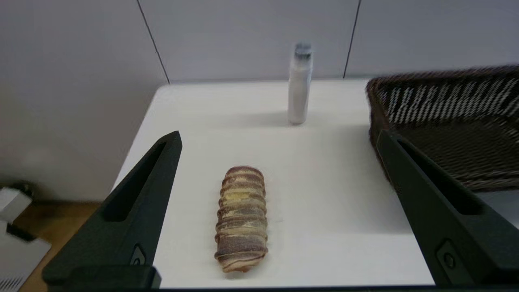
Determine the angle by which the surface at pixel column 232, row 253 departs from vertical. 63°
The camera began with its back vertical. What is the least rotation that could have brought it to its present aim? 49°
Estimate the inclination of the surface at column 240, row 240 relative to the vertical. 84°
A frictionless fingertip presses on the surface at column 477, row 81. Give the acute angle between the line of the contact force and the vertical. 87°
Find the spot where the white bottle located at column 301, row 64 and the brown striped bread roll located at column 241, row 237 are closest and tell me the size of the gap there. 5.8 inches
